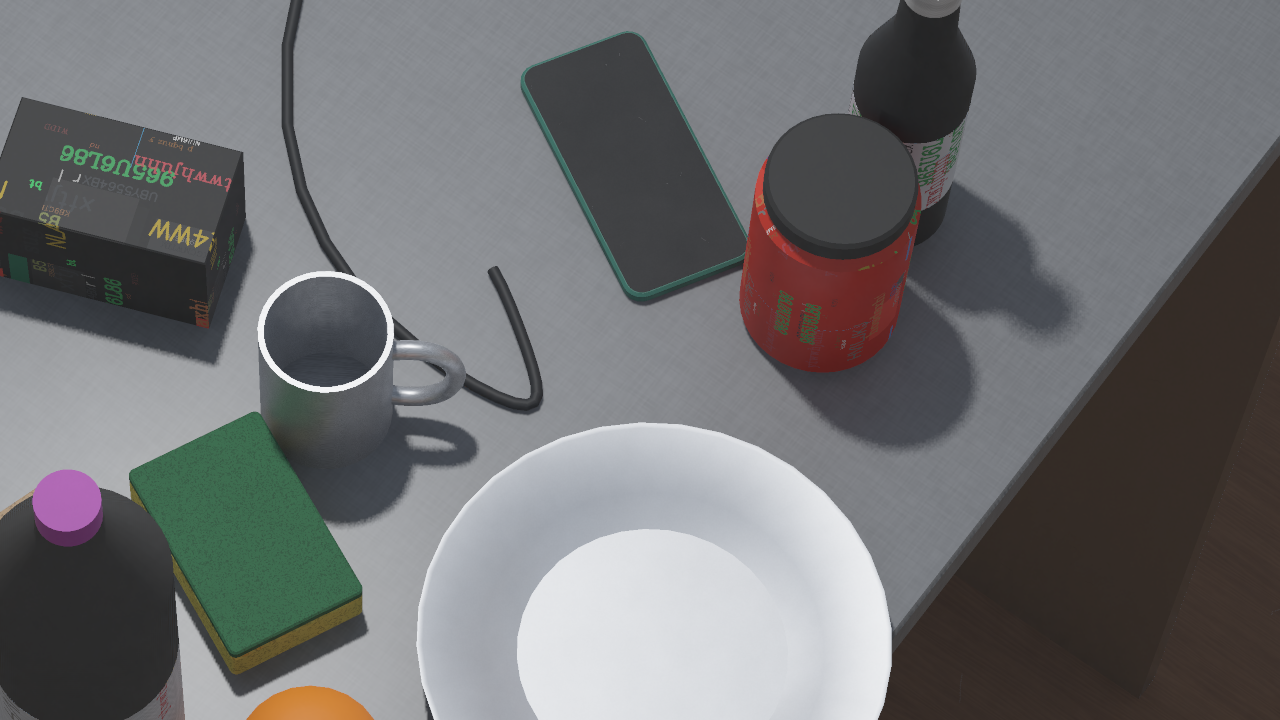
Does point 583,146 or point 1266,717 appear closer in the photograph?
point 583,146

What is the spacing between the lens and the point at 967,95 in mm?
2485

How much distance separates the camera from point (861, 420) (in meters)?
2.56

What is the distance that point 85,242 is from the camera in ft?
8.23

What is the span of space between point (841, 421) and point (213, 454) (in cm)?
32.4

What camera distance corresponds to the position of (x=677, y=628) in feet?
8.19

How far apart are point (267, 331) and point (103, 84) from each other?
0.21 meters

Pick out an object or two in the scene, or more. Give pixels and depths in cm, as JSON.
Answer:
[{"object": "mug", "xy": [337, 369], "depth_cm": 255.0}, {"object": "sponge", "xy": [247, 542], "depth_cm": 247.8}]

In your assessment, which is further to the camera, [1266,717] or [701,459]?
[1266,717]

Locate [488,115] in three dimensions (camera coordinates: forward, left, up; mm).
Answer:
(2626, 80, 129)

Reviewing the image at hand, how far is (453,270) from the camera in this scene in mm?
2584

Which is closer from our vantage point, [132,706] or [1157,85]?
[132,706]

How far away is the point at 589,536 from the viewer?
8.249 ft

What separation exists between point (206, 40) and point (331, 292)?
21.2 cm

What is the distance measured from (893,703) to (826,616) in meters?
1.00

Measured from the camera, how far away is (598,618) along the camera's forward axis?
249.5 centimetres

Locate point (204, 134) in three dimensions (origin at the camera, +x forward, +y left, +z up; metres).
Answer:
(2.612, 0.229, 0.119)

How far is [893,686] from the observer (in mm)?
3495
